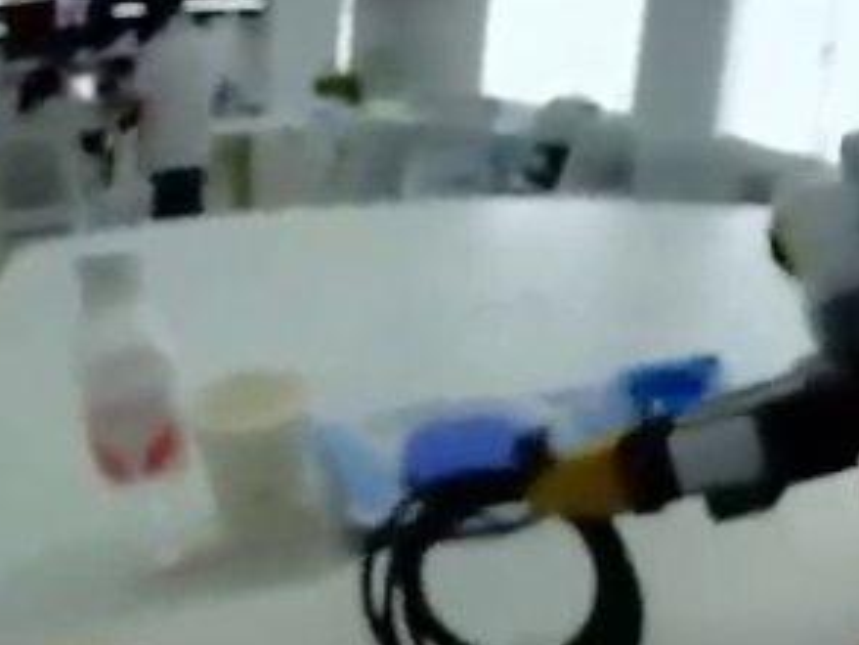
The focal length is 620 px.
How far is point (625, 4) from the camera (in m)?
3.13
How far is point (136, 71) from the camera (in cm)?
208.7
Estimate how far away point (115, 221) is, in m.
2.17
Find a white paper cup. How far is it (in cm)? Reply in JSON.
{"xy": [253, 447], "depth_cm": 29.7}
